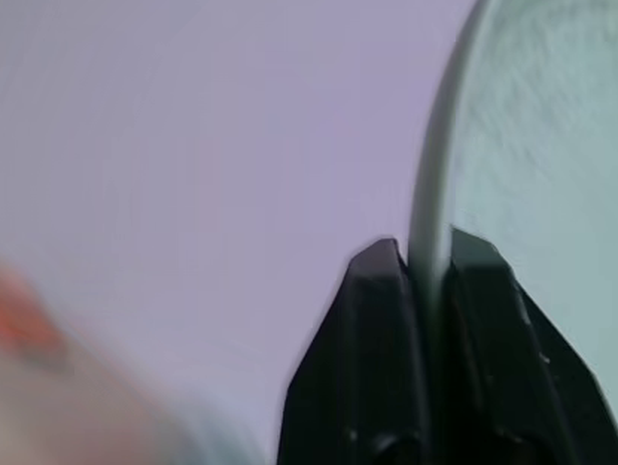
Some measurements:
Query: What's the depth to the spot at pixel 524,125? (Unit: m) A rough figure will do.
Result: 0.12 m
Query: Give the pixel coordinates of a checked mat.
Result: checked mat not found
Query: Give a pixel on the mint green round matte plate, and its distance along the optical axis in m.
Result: 599,194, 0.13 m
